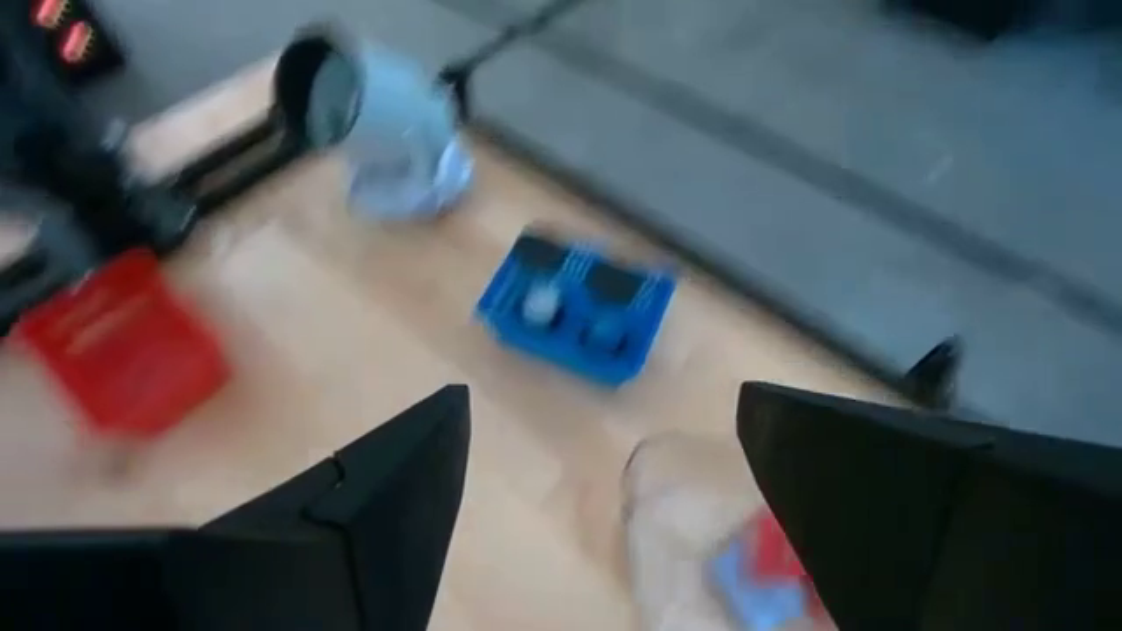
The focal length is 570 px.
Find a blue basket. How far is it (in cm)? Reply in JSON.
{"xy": [593, 340], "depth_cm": 53.3}
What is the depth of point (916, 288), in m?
1.63
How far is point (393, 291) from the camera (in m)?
0.58
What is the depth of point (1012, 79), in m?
2.17
